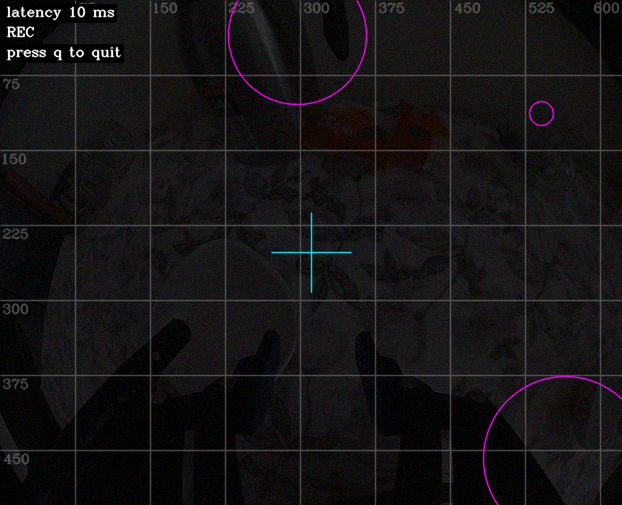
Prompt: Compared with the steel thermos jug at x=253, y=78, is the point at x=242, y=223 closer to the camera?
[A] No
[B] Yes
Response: A

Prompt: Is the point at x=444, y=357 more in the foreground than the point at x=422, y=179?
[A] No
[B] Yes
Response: B

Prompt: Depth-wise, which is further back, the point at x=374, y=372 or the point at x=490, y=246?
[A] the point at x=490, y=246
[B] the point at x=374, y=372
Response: A

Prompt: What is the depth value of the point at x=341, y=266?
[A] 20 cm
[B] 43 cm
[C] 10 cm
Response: A

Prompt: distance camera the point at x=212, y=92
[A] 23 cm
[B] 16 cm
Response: B

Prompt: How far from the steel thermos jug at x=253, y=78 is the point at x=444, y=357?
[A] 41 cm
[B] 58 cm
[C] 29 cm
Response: C

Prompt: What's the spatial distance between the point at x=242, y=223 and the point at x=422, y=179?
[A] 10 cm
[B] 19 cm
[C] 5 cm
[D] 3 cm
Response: B

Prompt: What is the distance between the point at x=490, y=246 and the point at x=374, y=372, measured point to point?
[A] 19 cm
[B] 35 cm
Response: A

